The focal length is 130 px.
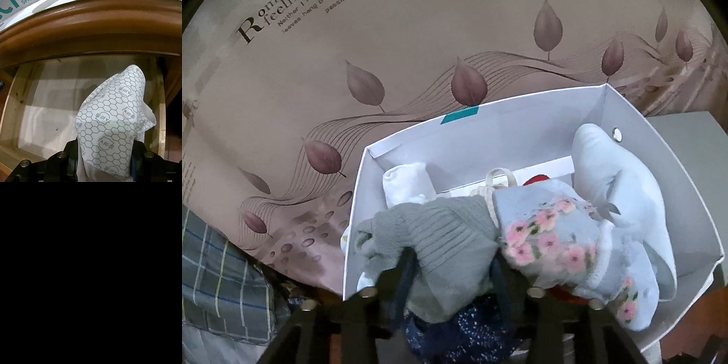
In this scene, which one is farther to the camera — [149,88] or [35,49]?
[149,88]

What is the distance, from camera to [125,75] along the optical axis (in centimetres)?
10.8

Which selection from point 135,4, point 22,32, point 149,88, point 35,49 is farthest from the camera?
point 149,88

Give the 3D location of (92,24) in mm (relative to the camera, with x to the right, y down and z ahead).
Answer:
(0, -46, 79)

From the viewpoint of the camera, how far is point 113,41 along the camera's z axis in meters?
0.127

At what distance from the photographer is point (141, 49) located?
0.130 m

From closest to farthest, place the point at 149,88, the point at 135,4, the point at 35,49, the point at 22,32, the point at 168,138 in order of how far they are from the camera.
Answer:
the point at 135,4 < the point at 22,32 < the point at 35,49 < the point at 149,88 < the point at 168,138

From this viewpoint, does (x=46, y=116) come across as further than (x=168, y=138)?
No

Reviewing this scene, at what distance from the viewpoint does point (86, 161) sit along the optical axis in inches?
3.00

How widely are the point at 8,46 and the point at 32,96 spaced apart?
0.812 ft

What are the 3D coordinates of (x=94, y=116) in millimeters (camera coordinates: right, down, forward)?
(2, 18, 88)

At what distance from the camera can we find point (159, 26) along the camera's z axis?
65mm

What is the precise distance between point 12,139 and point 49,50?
269 mm

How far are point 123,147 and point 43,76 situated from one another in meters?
0.335

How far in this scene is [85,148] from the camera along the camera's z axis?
0.081 m

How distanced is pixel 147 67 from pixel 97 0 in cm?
24.5

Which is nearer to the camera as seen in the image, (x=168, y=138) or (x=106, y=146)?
(x=106, y=146)

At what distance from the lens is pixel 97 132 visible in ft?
0.272

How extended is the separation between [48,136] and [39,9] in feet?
0.870

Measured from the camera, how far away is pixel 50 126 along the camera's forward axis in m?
0.284

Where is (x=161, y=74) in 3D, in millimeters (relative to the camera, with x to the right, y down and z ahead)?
(121, -31, 190)

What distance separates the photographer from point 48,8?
0.262 feet

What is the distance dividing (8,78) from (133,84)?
1.076 feet
